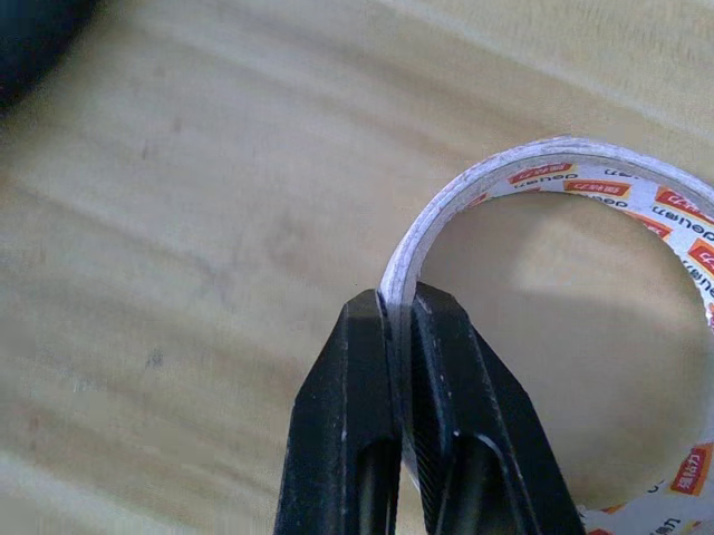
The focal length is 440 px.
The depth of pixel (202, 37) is 0.119 metres.
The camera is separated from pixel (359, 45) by 0.120 metres.
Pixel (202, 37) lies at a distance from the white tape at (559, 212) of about 0.108 metres.
